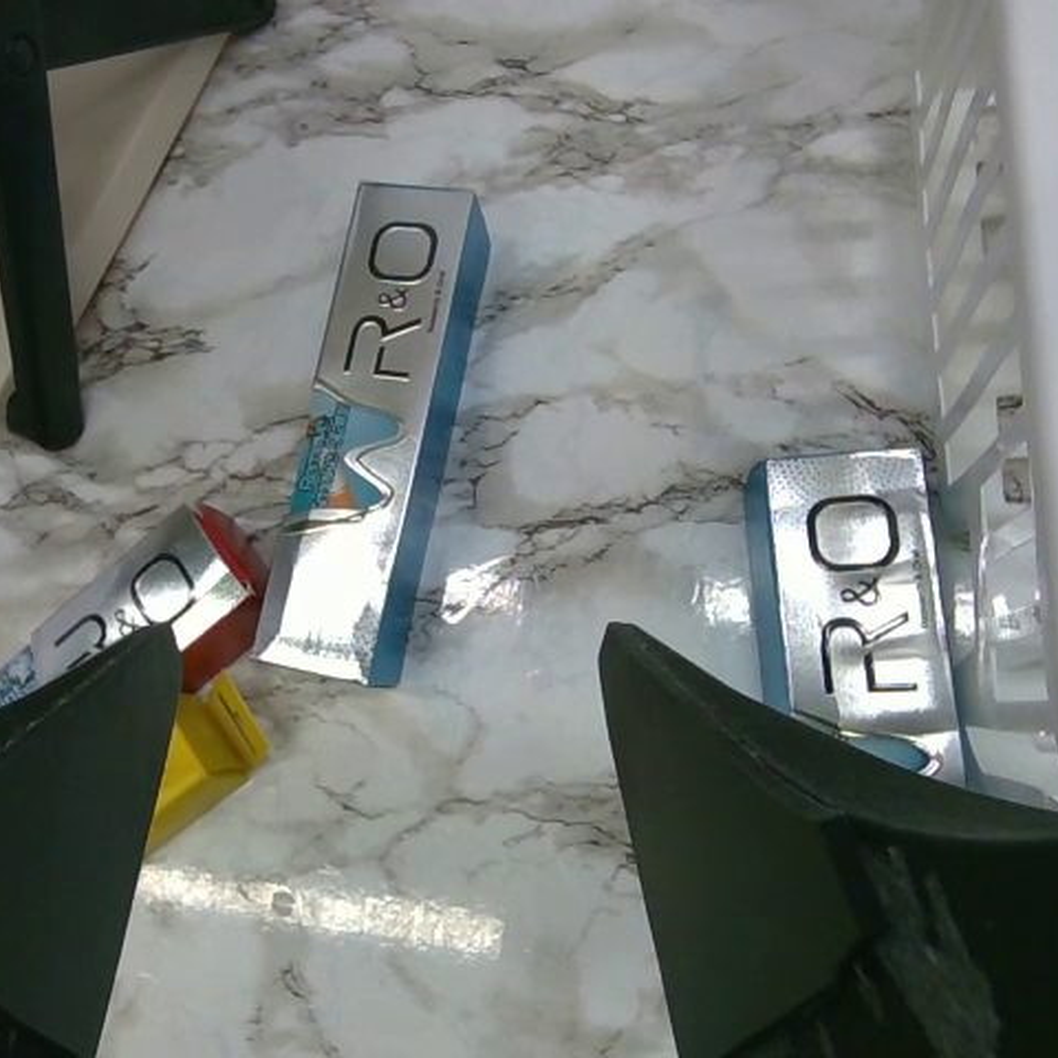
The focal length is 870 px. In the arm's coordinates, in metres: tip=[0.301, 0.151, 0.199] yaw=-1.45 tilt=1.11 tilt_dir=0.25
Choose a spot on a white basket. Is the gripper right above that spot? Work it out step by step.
White basket: pixel (1028, 419)
Going straight down, the gripper lands at: (534, 688)
Gap right in the image ≈ 0.112 m
Gap up in the image ≈ 0.038 m
Image right, in the arm's axes = (cos(yaw), sin(yaw)) = (cos(-1.45), sin(-1.45)) = (0.121, -0.993)
Image up, in the arm's axes = (-sin(yaw), cos(yaw)) = (0.993, 0.121)
Move = gap right × image right + gap up × image up = 0.112 × (0.121, -0.993) + 0.038 × (0.993, 0.121) = (0.051, -0.107) m
Target = tip + move = (0.301, 0.151) + (0.051, -0.107) = (0.352, 0.044) m
Distance to move = √(0.051² + (-0.107)²) = 0.119 m
Lined up (within 0.02 m)? 0.119 ≥ 0.02, so no
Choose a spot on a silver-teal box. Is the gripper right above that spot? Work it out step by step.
Silver-teal box: pixel (338, 607)
Going straight down, the gripper lands at: (534, 688)
Gap right in the image ≈ -0.062 m
Gap up in the image ≈ 0.028 m
Image right, in the arm's axes = (cos(yaw), sin(yaw)) = (cos(-1.45), sin(-1.45)) = (0.121, -0.993)
Image up, in the arm's axes = (-sin(yaw), cos(yaw)) = (0.993, 0.121)
Move = gap right × image right + gap up × image up = -0.062 × (0.121, -0.993) + 0.028 × (0.993, 0.121) = (0.020, 0.065) m
Target = tip + move = (0.301, 0.151) + (0.020, 0.065) = (0.321, 0.216) m
Distance to move = √(0.020² + 0.065²) = 0.068 m
Lined up (within 0.02 m)? 0.068 ≥ 0.02, so no
